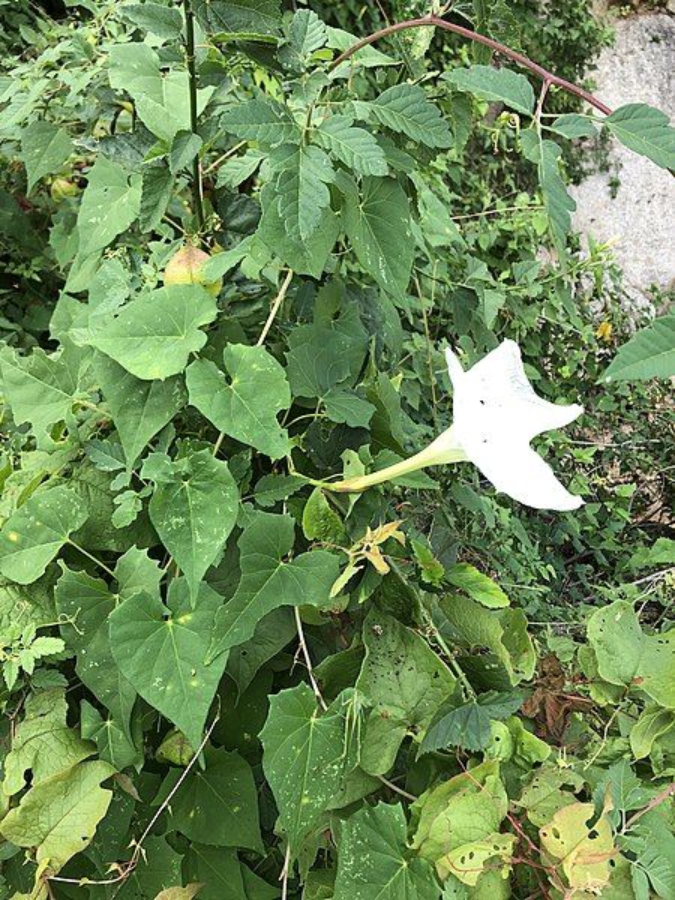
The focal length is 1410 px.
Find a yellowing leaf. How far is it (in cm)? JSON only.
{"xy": [579, 846], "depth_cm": 66.5}
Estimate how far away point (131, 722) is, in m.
0.717
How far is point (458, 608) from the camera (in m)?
0.730
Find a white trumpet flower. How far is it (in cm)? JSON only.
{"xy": [492, 434], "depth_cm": 66.6}
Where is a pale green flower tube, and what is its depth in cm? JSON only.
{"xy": [407, 465], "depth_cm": 69.0}
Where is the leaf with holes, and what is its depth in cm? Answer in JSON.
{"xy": [302, 761], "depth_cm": 66.6}
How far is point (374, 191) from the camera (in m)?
0.739
